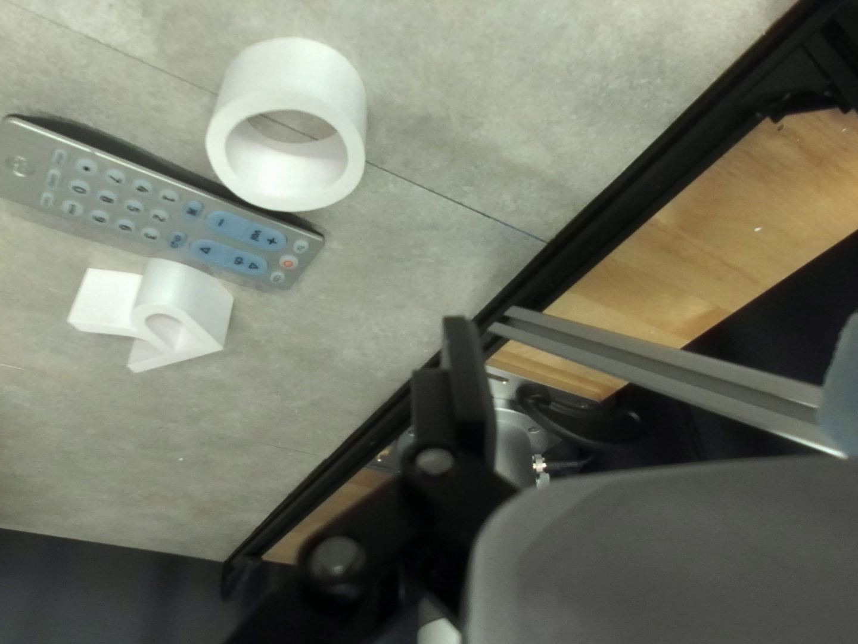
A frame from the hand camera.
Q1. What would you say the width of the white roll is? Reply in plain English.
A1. I'd put it at 6.2 cm.

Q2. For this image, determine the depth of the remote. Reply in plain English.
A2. Somewhere near 30.8 cm.

